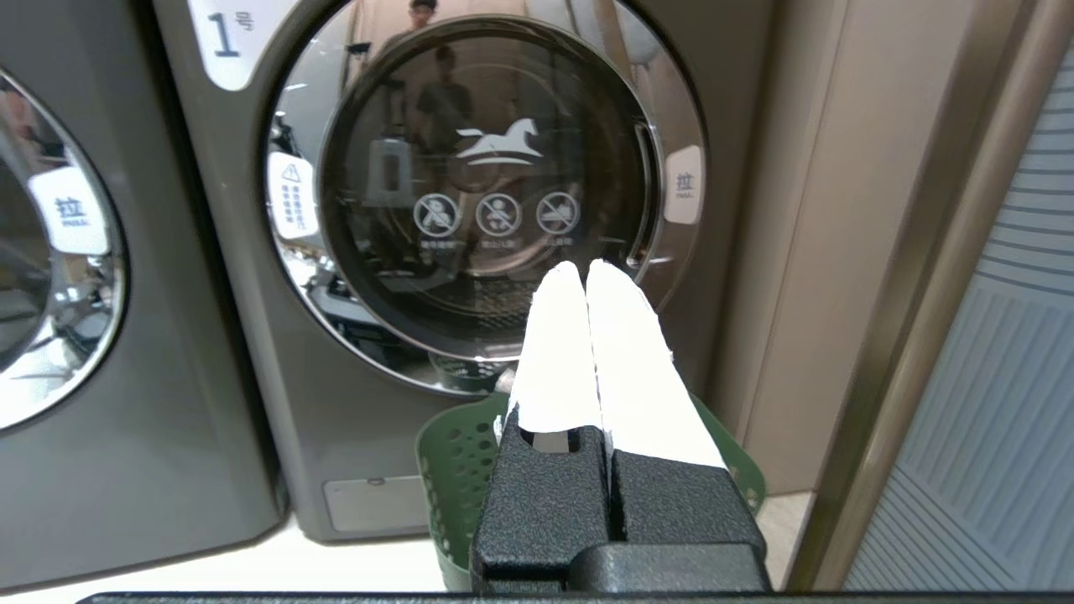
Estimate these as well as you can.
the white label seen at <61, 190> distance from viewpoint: 593 millimetres.
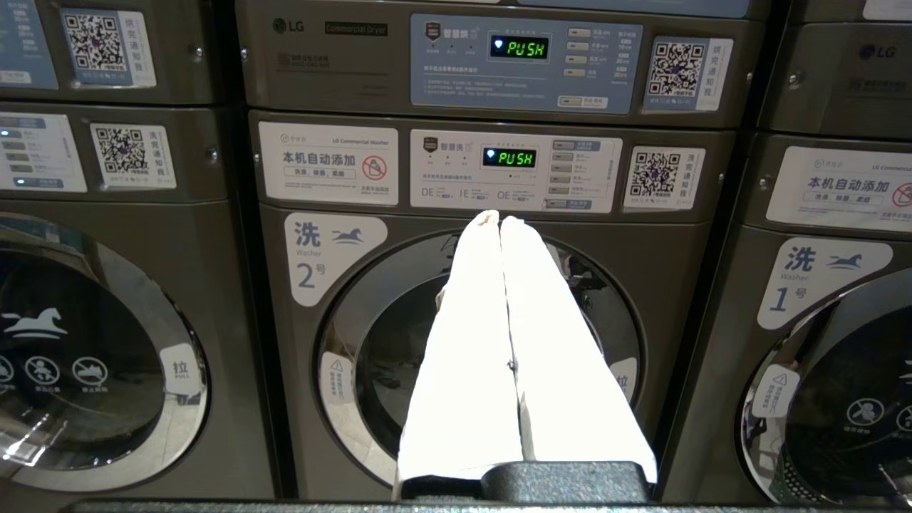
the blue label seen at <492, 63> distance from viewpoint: 576 millimetres.
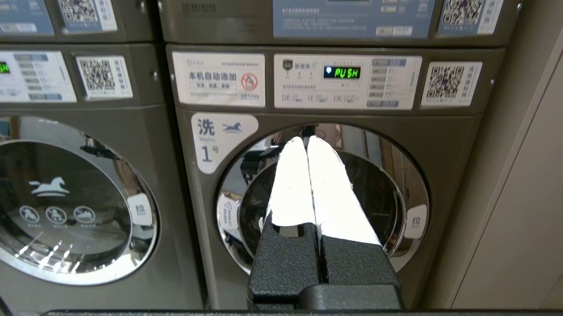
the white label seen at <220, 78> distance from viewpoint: 575 millimetres.
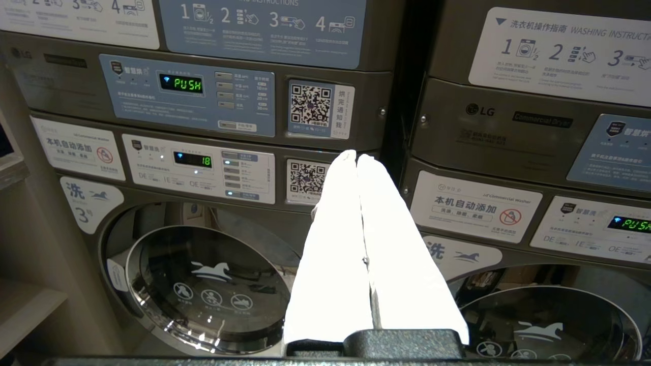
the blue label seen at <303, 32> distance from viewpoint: 461 millimetres.
